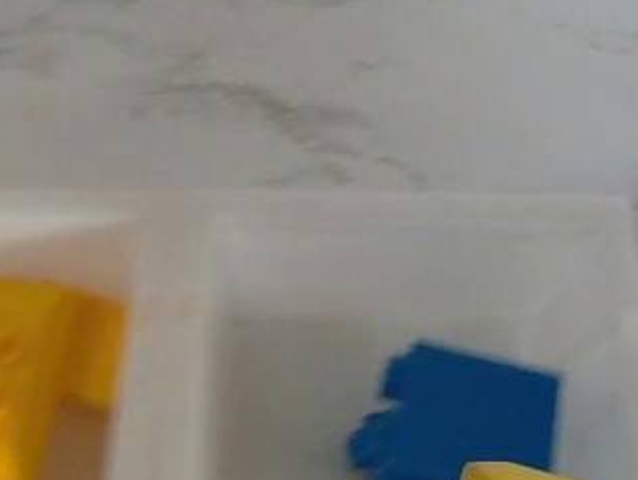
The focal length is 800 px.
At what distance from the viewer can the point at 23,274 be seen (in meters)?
0.241

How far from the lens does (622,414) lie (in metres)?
0.206

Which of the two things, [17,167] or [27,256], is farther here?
[17,167]

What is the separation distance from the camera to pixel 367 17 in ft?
1.122

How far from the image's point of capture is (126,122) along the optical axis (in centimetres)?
32.0

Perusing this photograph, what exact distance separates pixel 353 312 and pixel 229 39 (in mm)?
135

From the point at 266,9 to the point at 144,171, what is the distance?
3.66 inches

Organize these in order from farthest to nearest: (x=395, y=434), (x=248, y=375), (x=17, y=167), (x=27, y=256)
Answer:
(x=17, y=167), (x=248, y=375), (x=27, y=256), (x=395, y=434)

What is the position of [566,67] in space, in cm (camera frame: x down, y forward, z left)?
(-7.0, 33.2, -9.9)

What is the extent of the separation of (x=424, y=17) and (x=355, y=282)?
0.485ft

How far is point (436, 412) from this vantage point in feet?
0.690

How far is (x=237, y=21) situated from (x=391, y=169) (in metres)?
0.096

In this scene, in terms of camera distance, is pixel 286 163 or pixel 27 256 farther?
pixel 286 163

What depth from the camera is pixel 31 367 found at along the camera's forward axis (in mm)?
224

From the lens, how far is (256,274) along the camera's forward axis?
0.243 m

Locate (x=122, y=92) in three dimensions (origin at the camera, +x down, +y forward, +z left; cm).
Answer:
(-6.2, 32.6, 8.3)

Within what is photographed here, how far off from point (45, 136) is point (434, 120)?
0.158 m

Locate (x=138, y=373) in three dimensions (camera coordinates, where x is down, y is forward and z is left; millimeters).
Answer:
(33, 197, 45)

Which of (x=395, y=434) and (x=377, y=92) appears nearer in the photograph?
(x=395, y=434)

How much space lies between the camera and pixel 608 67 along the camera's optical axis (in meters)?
0.332

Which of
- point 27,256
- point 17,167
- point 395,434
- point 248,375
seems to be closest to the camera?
point 395,434

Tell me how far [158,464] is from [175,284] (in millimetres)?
45

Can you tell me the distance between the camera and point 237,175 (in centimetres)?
31.0
